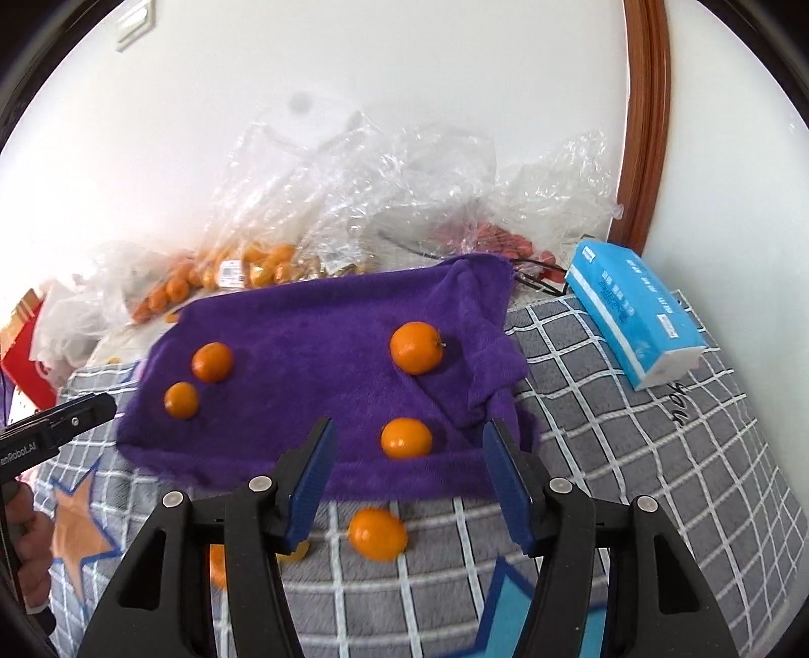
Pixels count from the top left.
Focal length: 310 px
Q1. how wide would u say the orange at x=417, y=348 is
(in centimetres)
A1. 4.1 cm

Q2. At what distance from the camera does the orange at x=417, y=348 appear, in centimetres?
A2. 23.6 cm

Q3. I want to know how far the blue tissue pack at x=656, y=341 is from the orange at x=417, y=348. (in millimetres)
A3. 195 mm

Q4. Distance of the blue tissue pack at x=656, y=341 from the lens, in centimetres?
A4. 19.1 cm

